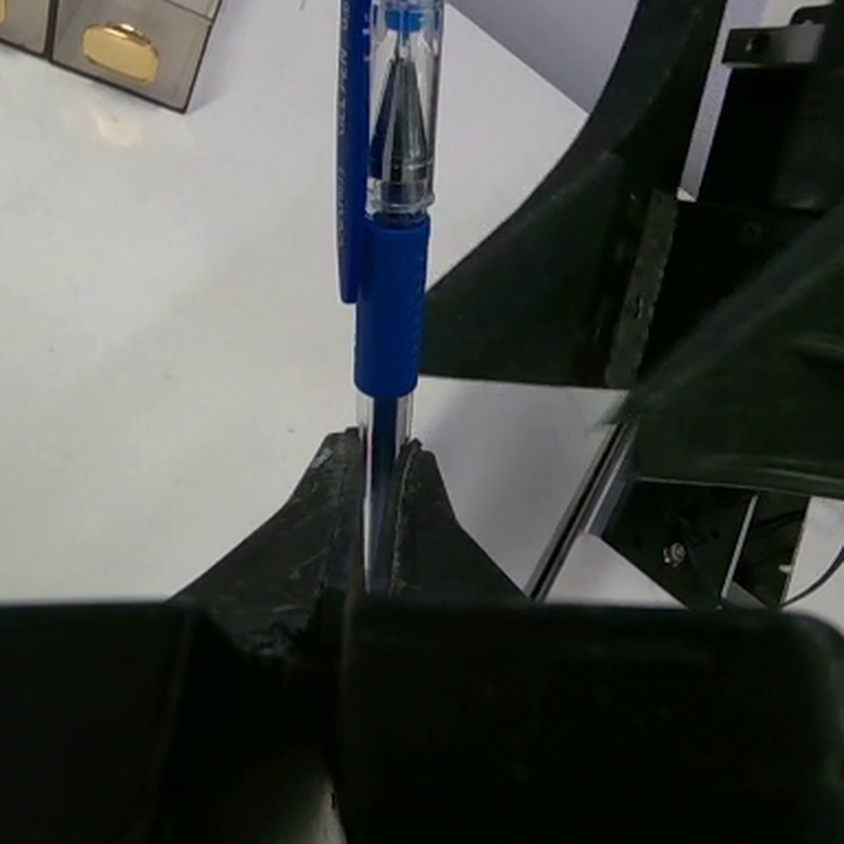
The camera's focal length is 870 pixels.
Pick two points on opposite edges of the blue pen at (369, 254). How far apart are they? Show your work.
True size: about 1.2 cm
Opposite edges: (339, 254), (425, 256)
Apparent size = sqrt((425 - 339)^2 + (256 - 254)^2) = 86 px
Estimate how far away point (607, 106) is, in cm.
20.3
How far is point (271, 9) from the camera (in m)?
0.580
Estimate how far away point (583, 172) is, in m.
0.190
